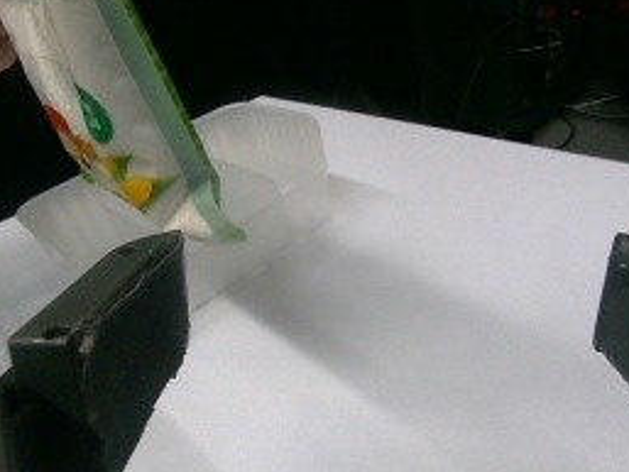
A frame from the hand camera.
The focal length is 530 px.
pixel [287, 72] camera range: 163.3 centimeters
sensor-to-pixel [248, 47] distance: 150.0 centimeters
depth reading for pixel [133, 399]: 7.3 centimeters
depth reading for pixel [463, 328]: 34.8 centimeters
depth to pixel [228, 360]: 37.5 centimeters
